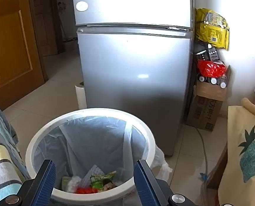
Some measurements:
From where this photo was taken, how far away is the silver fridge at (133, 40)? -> 25.9 in
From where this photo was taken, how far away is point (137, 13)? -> 23.7 in
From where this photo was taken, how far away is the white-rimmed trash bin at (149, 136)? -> 13.1 in
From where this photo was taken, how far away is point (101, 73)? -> 30.9 in
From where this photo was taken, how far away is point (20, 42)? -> 53.4 in
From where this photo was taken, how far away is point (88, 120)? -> 16.5 in
